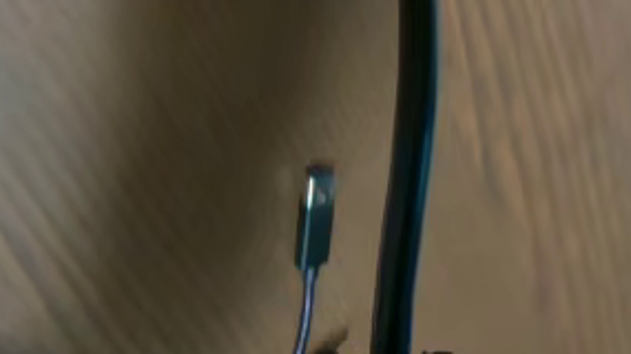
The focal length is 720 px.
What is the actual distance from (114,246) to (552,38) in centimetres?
22.0

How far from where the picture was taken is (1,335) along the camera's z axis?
259 millimetres

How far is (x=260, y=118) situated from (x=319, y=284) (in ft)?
0.27

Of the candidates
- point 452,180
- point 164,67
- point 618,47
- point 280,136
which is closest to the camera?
point 164,67

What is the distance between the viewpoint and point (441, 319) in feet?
1.17

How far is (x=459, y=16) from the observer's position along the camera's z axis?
308 mm

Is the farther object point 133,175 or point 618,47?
point 618,47

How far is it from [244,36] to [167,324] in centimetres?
11.5

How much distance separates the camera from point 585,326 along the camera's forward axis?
41.5 centimetres

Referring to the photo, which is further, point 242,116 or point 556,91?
point 556,91

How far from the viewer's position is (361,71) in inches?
11.59

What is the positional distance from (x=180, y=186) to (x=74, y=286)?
0.05 m

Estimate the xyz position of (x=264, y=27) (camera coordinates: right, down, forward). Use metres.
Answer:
(-0.019, -0.056, 0.269)

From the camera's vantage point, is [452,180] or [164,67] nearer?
[164,67]

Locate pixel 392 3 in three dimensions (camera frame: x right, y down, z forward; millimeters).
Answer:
(32, -72, 291)

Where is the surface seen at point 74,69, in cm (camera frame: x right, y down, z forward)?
(-7.9, -3.6, 24.4)

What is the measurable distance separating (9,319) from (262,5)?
0.14 m

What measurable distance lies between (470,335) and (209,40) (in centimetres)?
20.7

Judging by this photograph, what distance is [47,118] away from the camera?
244 millimetres

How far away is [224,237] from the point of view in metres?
0.29

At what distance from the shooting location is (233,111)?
0.898ft

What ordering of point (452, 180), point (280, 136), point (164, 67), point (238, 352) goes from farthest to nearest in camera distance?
point (452, 180)
point (238, 352)
point (280, 136)
point (164, 67)

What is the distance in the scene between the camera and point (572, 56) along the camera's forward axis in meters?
0.35
